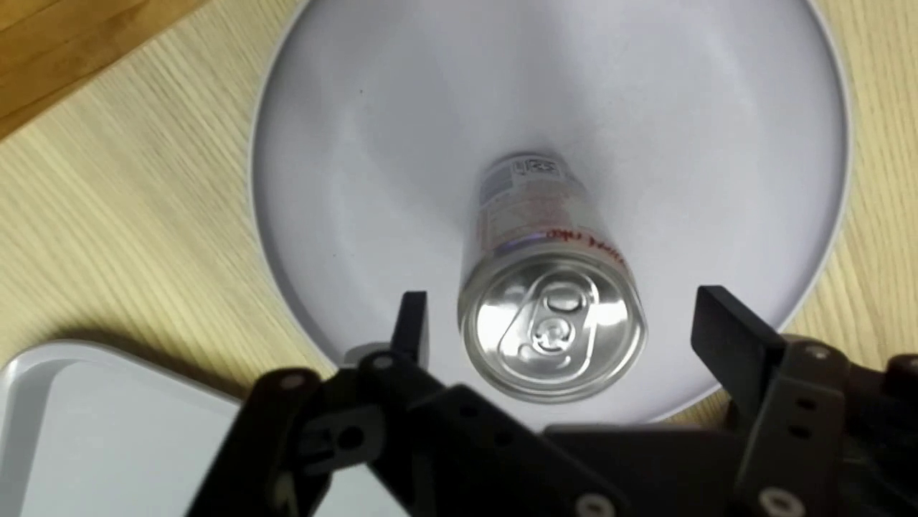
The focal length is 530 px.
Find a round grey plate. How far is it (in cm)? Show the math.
Location: (680, 94)
Edges: (254, 213), (839, 213)
Apparent size = 839 - 254 = 585 px
Actual size ~ 27.0 cm
Depth = focal length * actual size / apparent size = 530 * 27.0 / 585 = 24.5 cm
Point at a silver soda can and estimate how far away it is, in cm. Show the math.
Location: (553, 327)
Edges: (457, 304), (621, 255)
Apparent size = sqrt((621 - 457)**2 + (304 - 255)**2) = 171 px
Actual size ~ 5.0 cm
Depth = focal length * actual size / apparent size = 530 * 5.0 / 171 = 15.5 cm
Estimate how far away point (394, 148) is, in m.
0.24
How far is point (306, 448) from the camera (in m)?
0.11
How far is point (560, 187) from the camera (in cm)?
19.4
